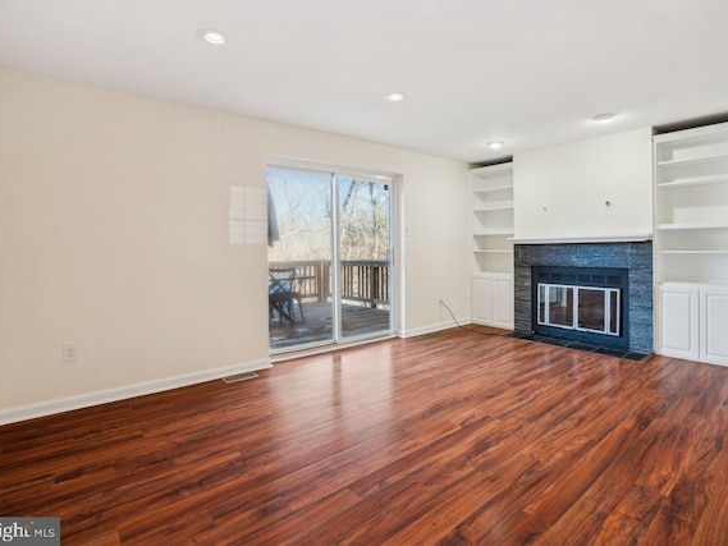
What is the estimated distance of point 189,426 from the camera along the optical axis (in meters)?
2.65

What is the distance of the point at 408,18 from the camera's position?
214 centimetres

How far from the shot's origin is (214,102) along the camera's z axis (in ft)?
11.1

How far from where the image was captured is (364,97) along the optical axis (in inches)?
128

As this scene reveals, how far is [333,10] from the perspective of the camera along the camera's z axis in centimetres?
208

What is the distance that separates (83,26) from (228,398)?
2550 mm

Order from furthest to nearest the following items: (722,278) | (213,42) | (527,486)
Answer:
(722,278) > (213,42) > (527,486)

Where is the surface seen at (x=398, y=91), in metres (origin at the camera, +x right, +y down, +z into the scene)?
(0.28, -1.43, 3.12)

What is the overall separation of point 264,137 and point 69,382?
101 inches

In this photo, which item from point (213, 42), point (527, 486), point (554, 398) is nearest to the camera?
point (527, 486)

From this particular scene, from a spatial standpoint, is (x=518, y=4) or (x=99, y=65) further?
(x=99, y=65)

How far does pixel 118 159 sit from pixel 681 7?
376 cm

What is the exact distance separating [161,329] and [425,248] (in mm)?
3266

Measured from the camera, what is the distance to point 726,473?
1.89 meters

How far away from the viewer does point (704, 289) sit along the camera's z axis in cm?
366

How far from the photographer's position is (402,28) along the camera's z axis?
2238mm

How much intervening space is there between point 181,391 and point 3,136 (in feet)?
7.13

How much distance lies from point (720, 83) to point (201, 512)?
4.41 metres

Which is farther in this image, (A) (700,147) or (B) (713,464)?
(A) (700,147)

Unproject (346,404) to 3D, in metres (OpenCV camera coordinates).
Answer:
(-0.13, 0.97, 2.93)

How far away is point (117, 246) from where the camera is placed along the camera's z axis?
315 cm

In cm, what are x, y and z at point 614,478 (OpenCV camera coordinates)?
(123, 101, 189)

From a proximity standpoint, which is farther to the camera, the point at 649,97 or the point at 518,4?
the point at 649,97
